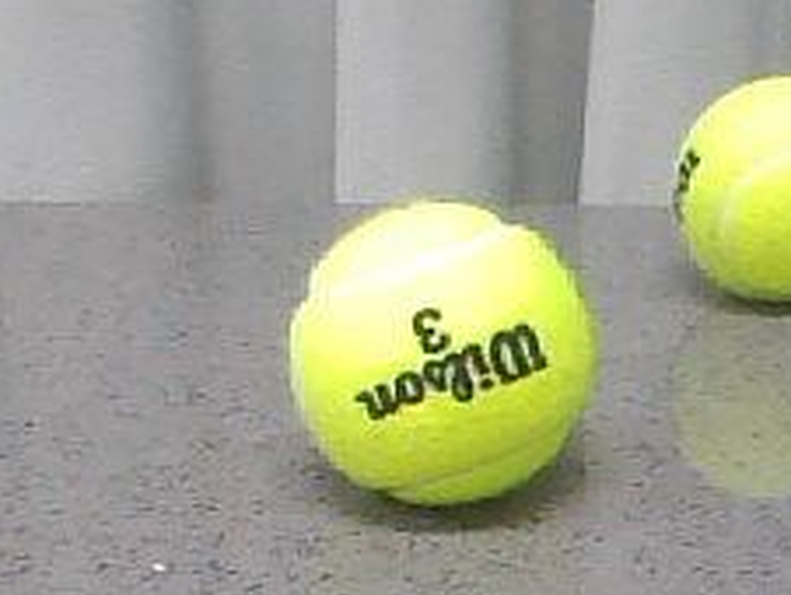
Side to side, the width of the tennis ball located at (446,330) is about 7 cm.
